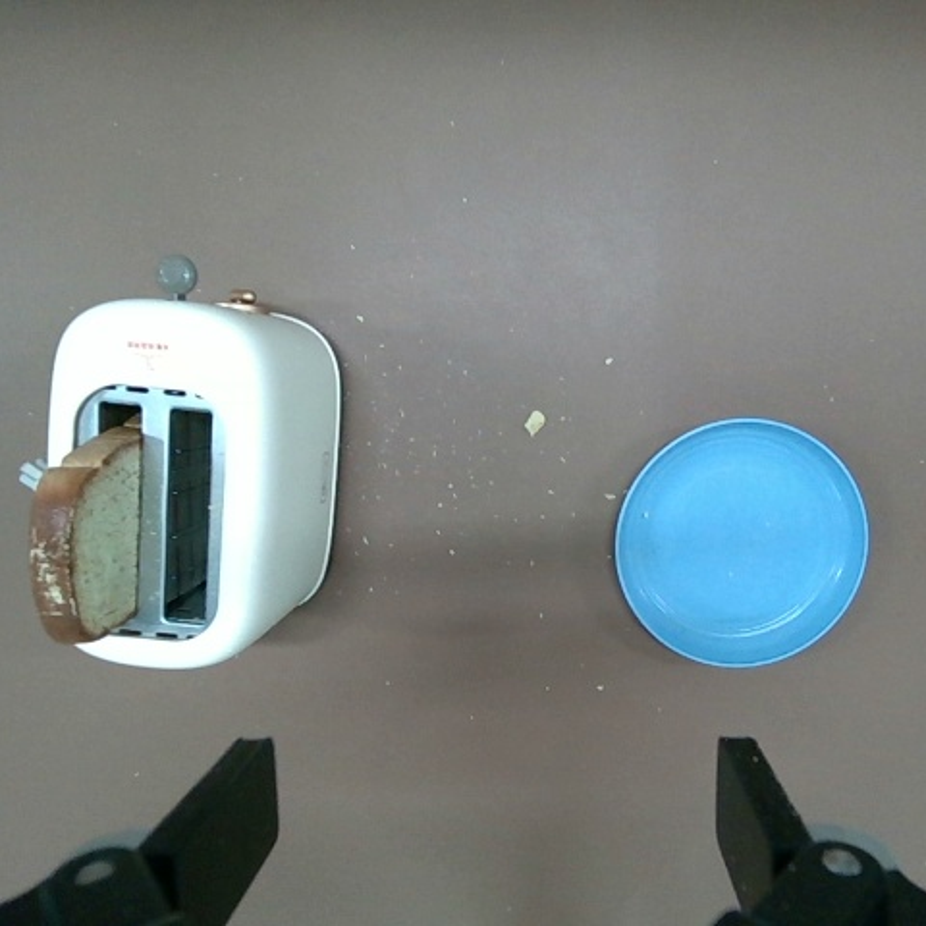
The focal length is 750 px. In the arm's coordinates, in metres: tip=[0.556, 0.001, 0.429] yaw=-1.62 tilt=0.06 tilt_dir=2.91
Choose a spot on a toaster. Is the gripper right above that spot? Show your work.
Toaster: pixel (249, 483)
Where the gripper would land: (540, 466)
Gap right in the image ≈ -0.167 m
Gap up in the image ≈ 0.017 m (measured parallel to the ground, though from here the point appears below the landing spot)
Image right, in the arm's axes = (cos(yaw), sin(yaw)) = (cos(-1.62), sin(-1.62)) = (-0.049, -0.999)
Image up, in the arm's axes = (-sin(yaw), cos(yaw)) = (0.999, -0.049)
Move = gap right × image right + gap up × image up = -0.167 × (-0.049, -0.999) + 0.017 × (0.999, -0.049) = (0.025, 0.166) m
Goal = tip + move = (0.556, 0.001) + (0.025, 0.166) = (0.581, 0.167) m
Length of the move = √(0.025² + 0.166²) = 0.168 m
Lined up (within 0.02 m)? 0.168 ≥ 0.02, so no
